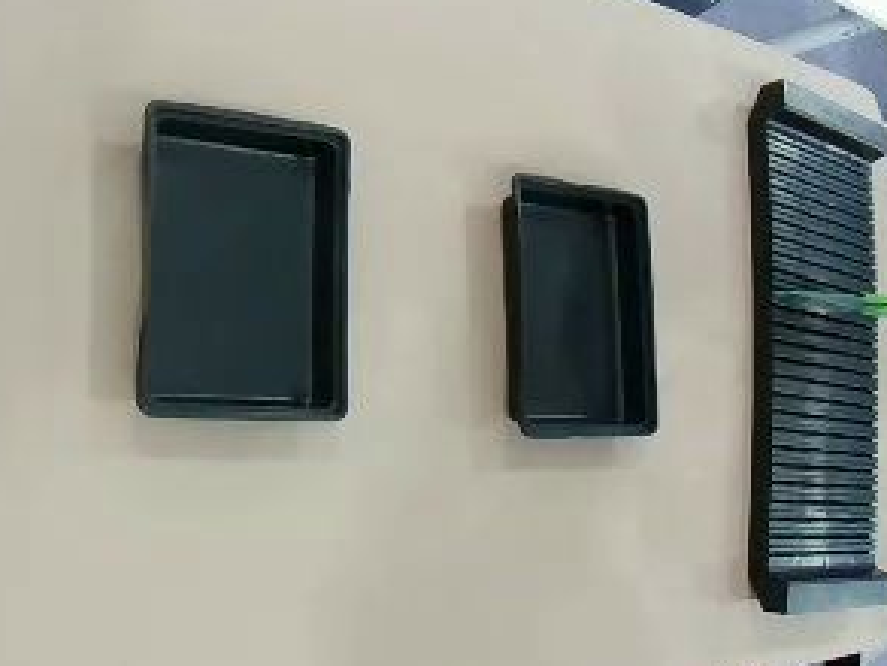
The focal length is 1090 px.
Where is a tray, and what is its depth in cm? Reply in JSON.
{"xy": [246, 195], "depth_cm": 67.9}
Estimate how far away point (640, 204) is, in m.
0.807
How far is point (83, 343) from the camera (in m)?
0.633
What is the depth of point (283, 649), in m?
0.699
